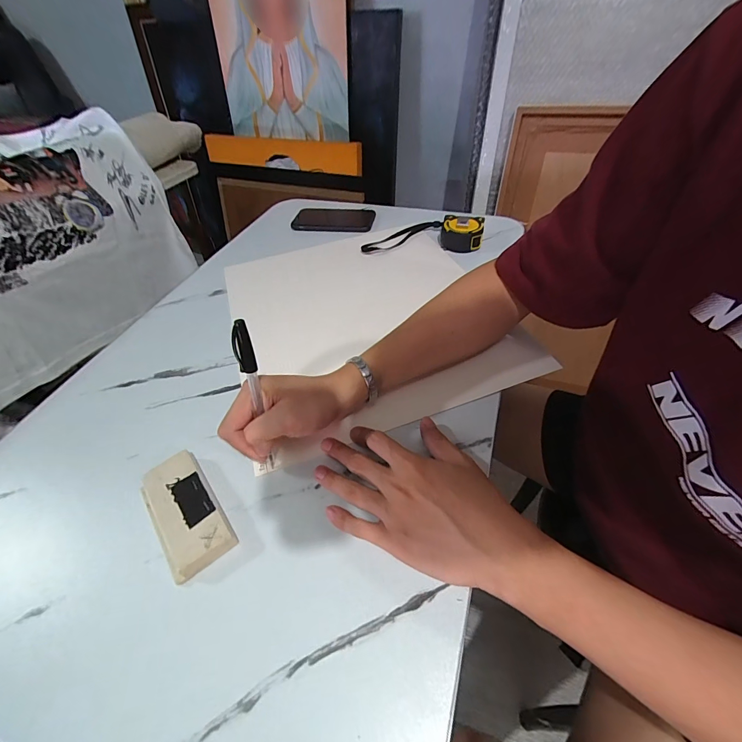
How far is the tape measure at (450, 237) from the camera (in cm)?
59.6
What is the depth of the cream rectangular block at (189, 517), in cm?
30.9
